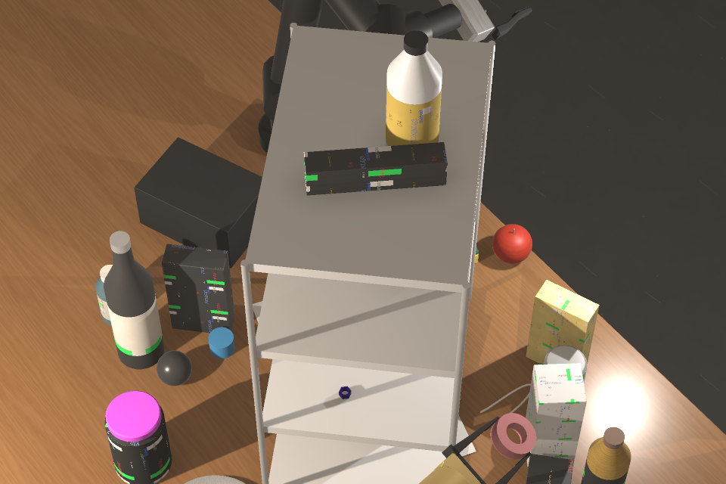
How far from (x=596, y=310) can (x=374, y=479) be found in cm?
42.9

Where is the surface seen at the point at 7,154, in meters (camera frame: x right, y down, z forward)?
(-0.633, -0.156, 2.939)

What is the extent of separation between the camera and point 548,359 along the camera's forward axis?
2536 millimetres

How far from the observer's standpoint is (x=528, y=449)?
2269mm

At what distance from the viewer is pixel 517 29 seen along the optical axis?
4267 mm

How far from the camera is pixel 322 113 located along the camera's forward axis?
7.179ft

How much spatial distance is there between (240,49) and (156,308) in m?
0.695

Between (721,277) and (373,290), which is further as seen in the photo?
(721,277)

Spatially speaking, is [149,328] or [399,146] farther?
[149,328]

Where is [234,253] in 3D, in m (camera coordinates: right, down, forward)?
(-0.217, 0.020, 2.773)

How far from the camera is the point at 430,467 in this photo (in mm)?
2543

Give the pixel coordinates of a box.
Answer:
(375,169)

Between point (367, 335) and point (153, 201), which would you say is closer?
point (367, 335)

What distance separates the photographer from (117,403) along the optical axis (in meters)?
2.457

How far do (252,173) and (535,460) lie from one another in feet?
2.279

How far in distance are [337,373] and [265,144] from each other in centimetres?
63.9

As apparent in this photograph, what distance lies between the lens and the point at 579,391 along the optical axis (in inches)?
95.08

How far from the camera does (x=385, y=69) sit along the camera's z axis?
7.335ft
